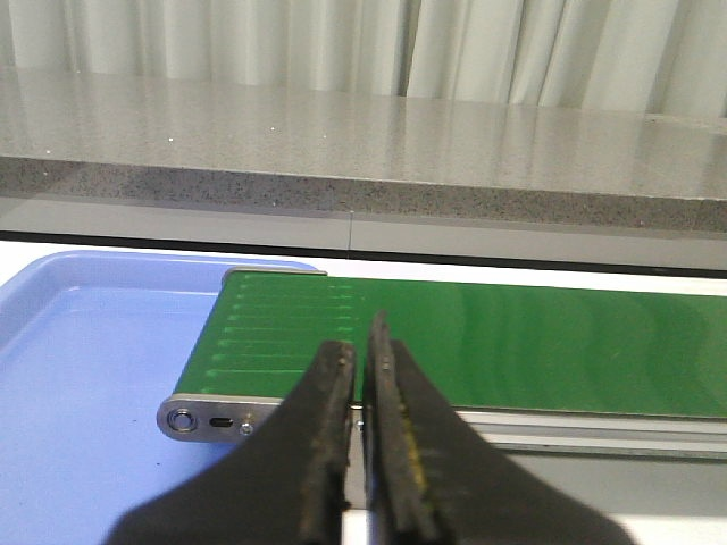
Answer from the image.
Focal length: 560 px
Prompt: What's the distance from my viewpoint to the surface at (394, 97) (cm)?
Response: 113.6 centimetres.

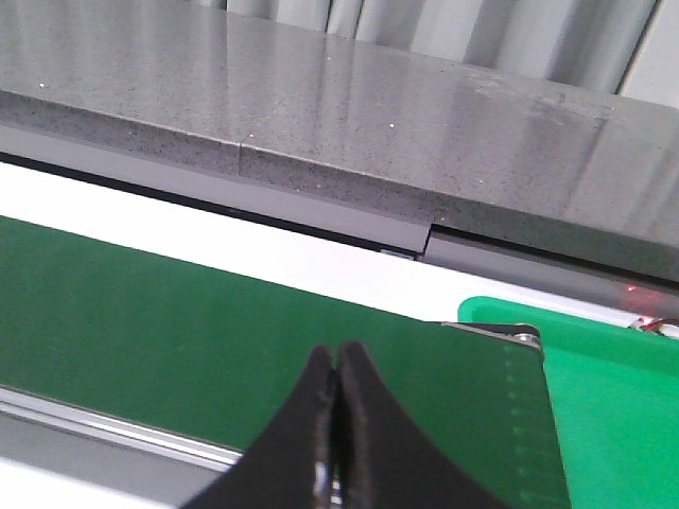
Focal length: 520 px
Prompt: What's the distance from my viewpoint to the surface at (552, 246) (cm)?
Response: 55.8 centimetres.

